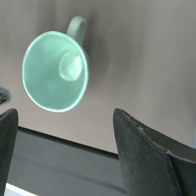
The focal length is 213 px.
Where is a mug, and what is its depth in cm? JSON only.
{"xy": [55, 71], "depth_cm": 30.2}
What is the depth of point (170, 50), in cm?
24.8
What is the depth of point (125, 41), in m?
0.266
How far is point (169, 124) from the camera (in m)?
0.265
